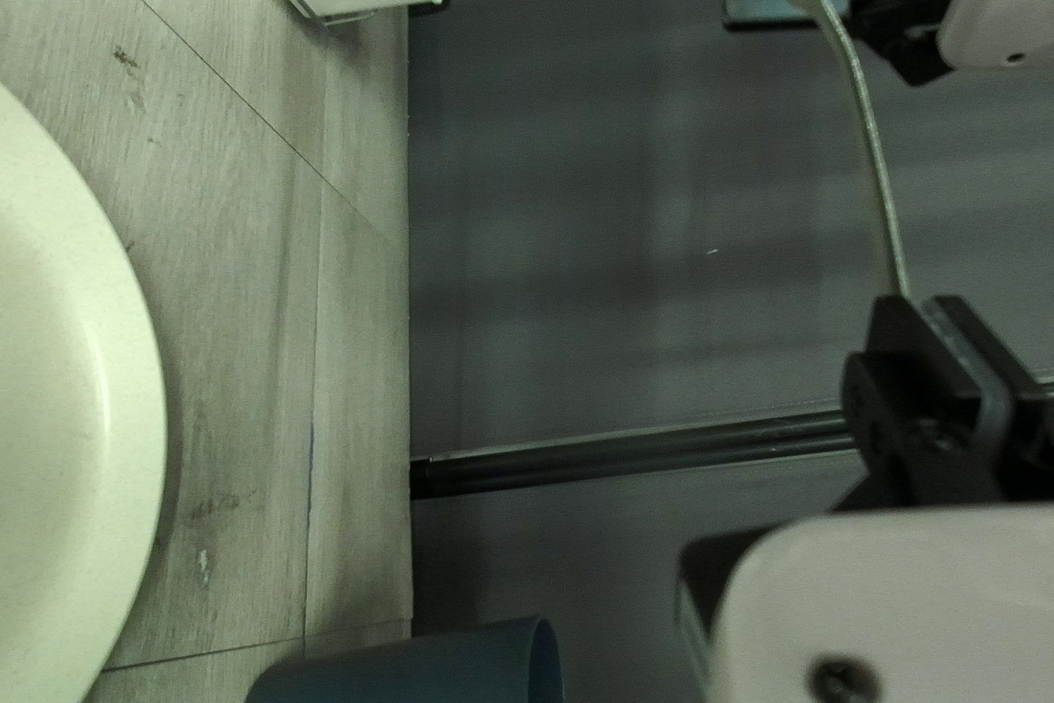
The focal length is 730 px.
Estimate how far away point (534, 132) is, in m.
0.751
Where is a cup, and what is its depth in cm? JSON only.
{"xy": [416, 672], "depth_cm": 35.8}
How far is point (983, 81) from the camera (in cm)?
71.6
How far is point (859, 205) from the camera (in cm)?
70.6
